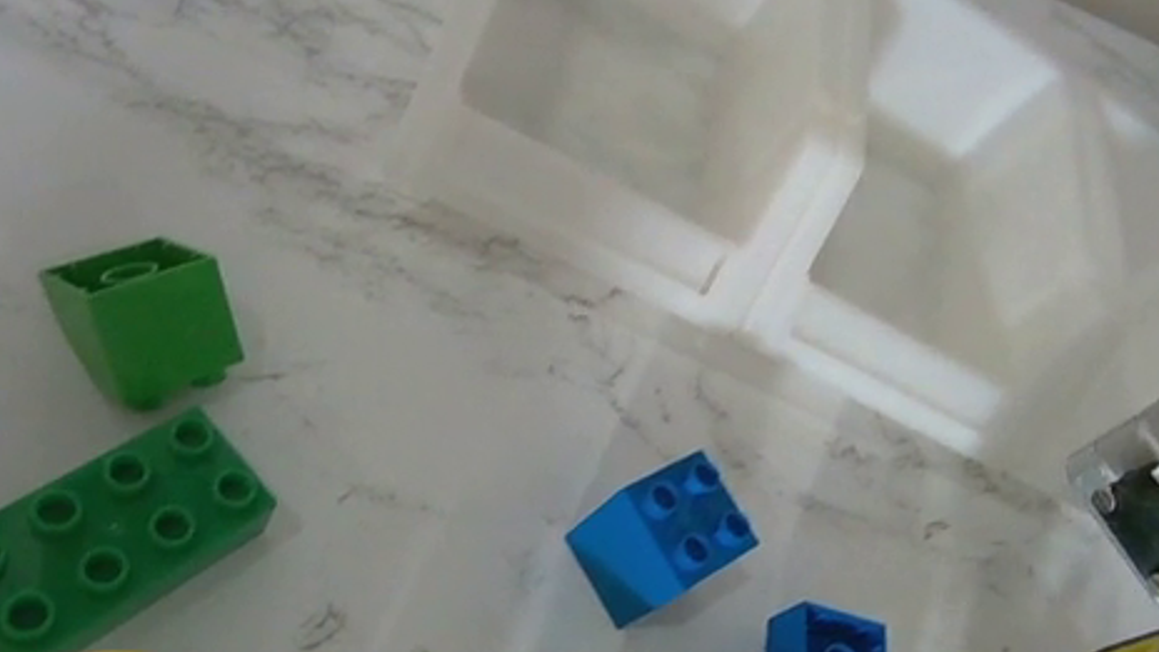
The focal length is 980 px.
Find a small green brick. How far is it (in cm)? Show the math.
Location: (143, 308)
Opposite edges: (73, 347), (225, 297)
Span in the image = √((225 − 73)² + (347 − 297)²) = 160 px
Physical span ≈ 3.7 cm
Distance from the camera = focal length × physical span / span in the image = 980 × 3.7 / 160 = 22.7 cm
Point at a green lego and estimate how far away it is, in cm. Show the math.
Location: (83, 553)
Opposite edges: (68, 476), (139, 610)
Span in the image = √((139 − 68)² + (610 − 476)²) = 152 px
Physical span ≈ 3.3 cm
Distance from the camera = focal length × physical span / span in the image = 980 × 3.3 / 152 = 21.3 cm
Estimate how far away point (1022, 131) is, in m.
0.42
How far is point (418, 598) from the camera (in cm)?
25.9
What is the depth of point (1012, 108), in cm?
43.0
